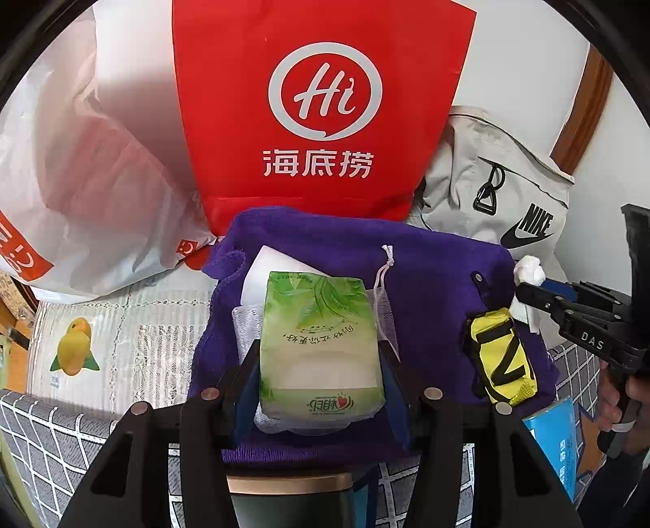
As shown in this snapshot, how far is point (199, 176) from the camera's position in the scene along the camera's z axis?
0.193 m

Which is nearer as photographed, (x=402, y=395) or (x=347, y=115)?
(x=402, y=395)

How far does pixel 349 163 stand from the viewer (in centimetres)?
20.1

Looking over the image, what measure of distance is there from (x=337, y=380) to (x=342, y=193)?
182 mm

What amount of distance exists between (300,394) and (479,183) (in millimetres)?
290

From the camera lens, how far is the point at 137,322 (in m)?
0.188

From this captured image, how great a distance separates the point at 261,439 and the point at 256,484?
0.131 feet

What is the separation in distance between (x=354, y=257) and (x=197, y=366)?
177 mm

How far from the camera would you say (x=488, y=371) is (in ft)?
0.598

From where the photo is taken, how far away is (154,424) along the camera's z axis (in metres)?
0.060

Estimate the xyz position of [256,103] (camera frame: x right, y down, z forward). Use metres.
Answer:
(-0.047, -0.132, 0.145)

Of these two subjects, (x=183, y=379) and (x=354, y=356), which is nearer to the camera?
(x=354, y=356)

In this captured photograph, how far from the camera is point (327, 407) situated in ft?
0.311

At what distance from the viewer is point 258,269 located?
0.505 feet

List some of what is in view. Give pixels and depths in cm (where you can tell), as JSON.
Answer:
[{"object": "white mesh pouch", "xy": [381, 308]}, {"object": "red bag", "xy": [321, 106], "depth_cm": 15.4}, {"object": "tissue pack", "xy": [321, 345], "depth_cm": 10.7}, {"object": "purple towel", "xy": [431, 284], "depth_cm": 25.0}, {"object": "white plastic bag", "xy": [82, 182]}]

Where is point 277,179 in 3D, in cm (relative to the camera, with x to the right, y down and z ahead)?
(-3.9, -9.2, 20.8)

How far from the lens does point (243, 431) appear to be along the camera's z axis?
0.073 meters

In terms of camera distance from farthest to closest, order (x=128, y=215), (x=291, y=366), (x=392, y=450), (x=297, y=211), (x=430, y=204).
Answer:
1. (x=430, y=204)
2. (x=297, y=211)
3. (x=128, y=215)
4. (x=392, y=450)
5. (x=291, y=366)
